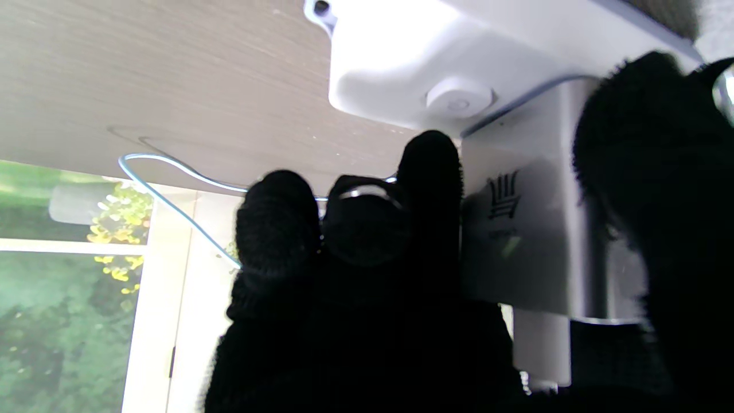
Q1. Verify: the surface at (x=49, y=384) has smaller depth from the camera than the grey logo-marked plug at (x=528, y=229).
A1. no

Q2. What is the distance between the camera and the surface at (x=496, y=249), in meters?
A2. The depth is 0.09 meters.

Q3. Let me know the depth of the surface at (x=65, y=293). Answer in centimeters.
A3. About 36 centimeters.

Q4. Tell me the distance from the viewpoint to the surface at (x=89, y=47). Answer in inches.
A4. About 5 inches.

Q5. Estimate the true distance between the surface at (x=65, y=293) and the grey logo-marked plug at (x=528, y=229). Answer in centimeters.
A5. About 50 centimeters, straight-line.

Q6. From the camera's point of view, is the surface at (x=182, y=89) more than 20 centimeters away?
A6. no

